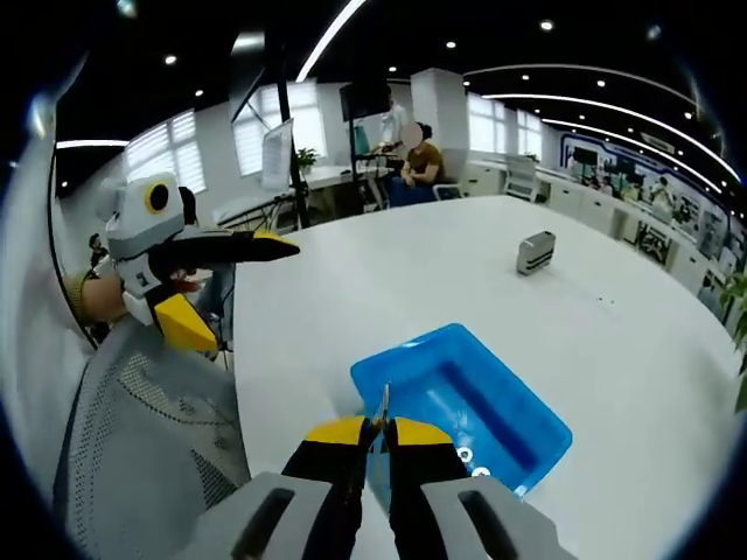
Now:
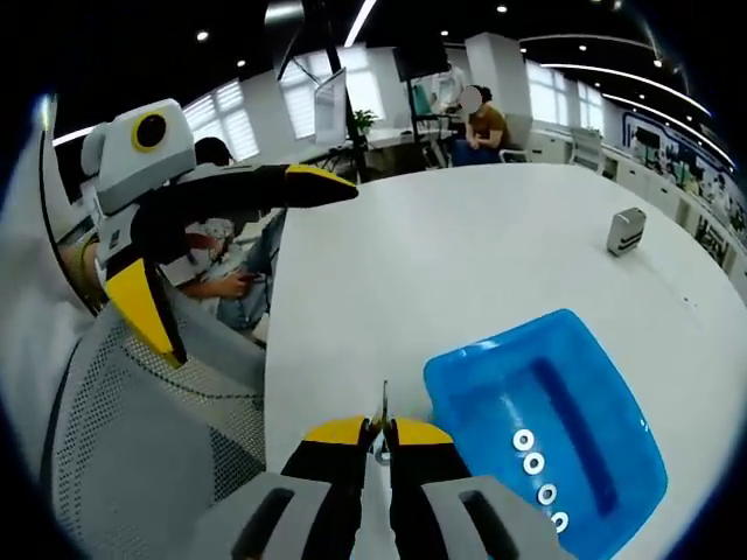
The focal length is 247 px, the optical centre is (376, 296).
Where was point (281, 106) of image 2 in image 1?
[231, 141]
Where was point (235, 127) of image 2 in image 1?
[185, 160]
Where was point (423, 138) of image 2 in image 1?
[361, 177]
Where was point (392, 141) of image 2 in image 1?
[332, 181]
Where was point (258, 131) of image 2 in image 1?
[207, 165]
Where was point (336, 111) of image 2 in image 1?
[283, 158]
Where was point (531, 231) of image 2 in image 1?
[447, 264]
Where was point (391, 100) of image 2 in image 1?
[334, 138]
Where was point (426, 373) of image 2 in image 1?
[353, 376]
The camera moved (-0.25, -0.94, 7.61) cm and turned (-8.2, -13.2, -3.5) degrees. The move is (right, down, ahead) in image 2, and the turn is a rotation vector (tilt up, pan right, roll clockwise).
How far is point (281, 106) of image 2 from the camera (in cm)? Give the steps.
Match in image 1: (231, 141)
Lens distortion: too large to triangulate
Depth by eye: about 271.5 cm
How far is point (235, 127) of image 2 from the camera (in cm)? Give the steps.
Match in image 1: (185, 160)
Lens distortion: too large to triangulate
Depth by eye: about 272.8 cm
